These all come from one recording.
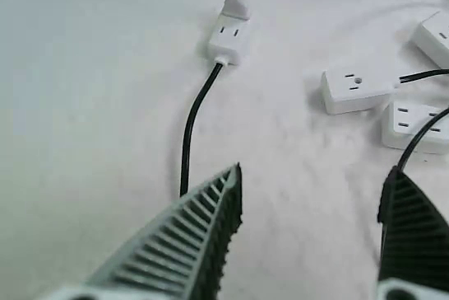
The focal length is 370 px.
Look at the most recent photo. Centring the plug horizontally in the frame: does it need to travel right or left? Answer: left
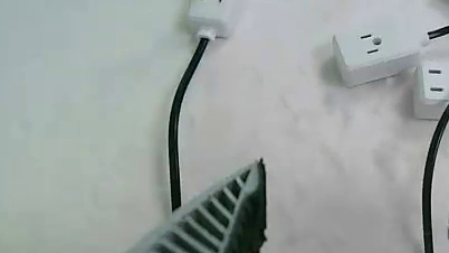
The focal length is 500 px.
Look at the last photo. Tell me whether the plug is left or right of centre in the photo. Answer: right
